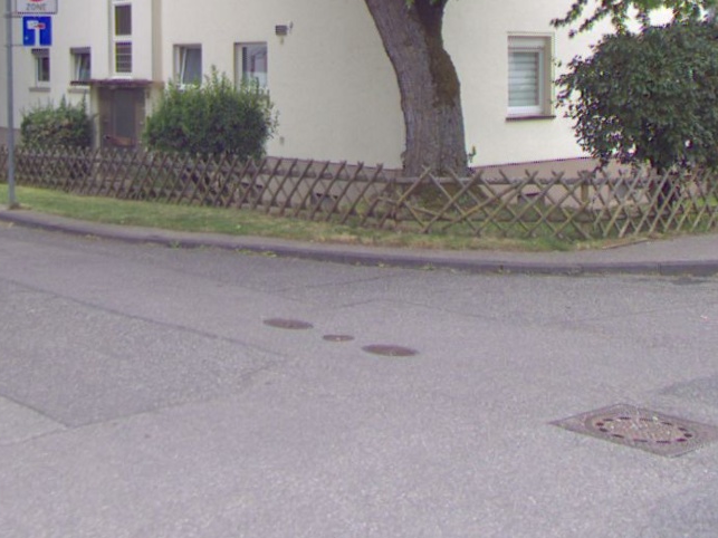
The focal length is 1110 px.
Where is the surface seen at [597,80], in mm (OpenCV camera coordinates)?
(2828, -2184, 13533)

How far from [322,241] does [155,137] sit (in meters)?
6.52

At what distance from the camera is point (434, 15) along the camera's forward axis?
581 inches

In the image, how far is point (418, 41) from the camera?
14.0 m

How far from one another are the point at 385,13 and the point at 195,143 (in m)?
4.06

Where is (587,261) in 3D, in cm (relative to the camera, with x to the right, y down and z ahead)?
(219, -10, 1121)

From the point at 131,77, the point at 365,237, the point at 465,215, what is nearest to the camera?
the point at 365,237

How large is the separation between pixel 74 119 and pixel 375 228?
49.0 feet

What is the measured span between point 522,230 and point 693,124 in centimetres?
258

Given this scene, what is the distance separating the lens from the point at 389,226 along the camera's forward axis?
1208 cm

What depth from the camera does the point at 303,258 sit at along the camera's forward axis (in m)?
10.6

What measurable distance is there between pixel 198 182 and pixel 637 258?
5.99 metres

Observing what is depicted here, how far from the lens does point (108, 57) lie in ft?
81.6

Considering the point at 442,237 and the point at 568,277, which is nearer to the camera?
the point at 568,277

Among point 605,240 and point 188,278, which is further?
point 605,240

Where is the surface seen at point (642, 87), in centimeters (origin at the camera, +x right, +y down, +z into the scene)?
(321, -202, 1302)

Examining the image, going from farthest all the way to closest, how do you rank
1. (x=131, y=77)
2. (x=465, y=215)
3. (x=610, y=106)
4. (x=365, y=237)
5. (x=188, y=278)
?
1. (x=131, y=77)
2. (x=610, y=106)
3. (x=465, y=215)
4. (x=365, y=237)
5. (x=188, y=278)

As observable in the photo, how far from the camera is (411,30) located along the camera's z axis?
13995 mm

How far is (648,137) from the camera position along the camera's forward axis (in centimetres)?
1333

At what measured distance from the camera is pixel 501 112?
64.1 feet

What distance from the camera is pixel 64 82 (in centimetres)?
2711

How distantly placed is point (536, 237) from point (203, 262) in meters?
3.66

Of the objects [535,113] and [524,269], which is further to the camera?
[535,113]
